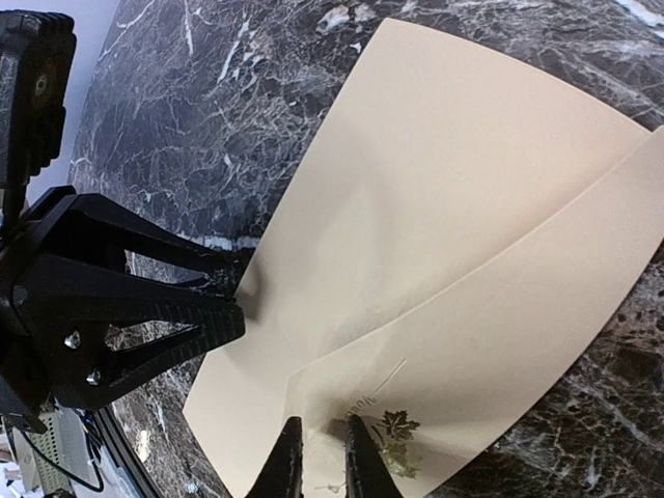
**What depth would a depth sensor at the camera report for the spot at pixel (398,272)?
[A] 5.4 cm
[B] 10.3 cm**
[B]

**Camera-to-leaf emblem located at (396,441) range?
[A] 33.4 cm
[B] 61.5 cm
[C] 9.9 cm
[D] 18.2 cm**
[C]

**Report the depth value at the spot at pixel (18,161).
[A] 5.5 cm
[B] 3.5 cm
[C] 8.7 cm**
[C]

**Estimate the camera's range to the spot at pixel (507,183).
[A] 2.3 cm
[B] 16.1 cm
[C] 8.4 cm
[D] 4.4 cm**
[C]

